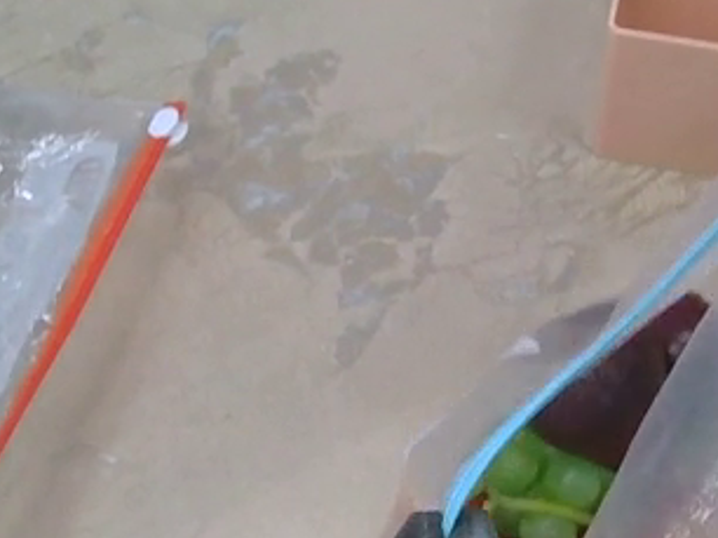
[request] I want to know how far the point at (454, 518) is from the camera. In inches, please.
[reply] It's about 5.2 inches away.
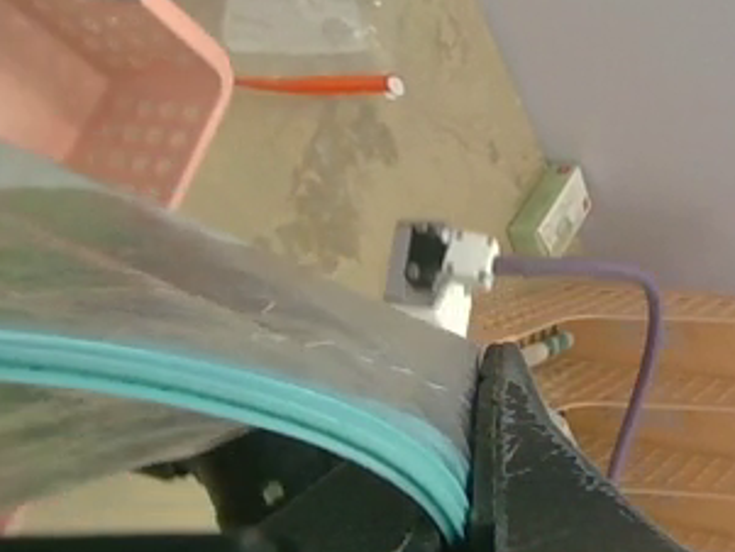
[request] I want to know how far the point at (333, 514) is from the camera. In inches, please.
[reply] It's about 3.4 inches away.
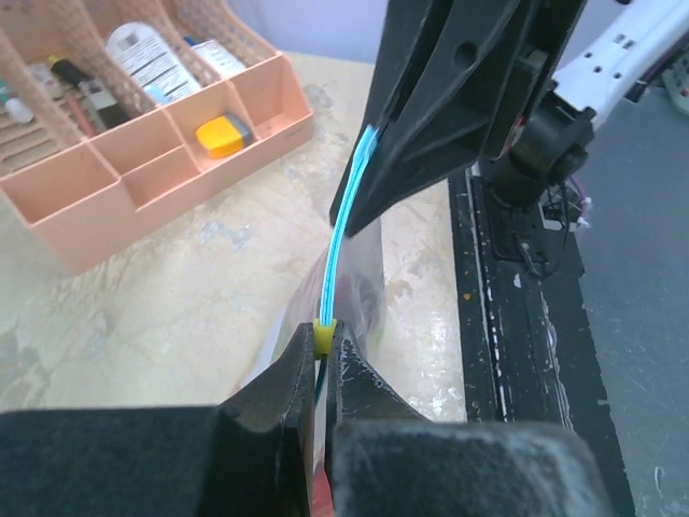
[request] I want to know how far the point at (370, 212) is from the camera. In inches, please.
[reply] It's about 7.0 inches away.
